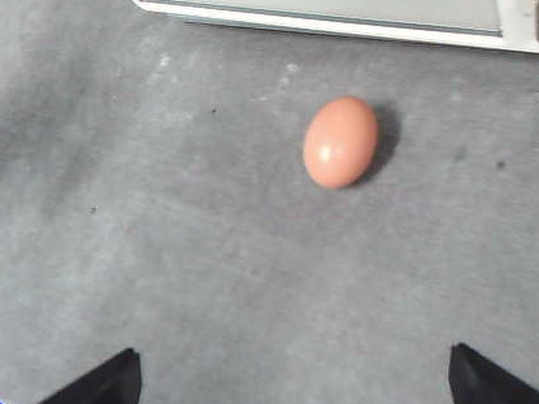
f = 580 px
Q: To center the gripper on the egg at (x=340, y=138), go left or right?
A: I'd say right.
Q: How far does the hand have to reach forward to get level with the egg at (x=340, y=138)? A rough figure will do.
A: Close to 24 cm.
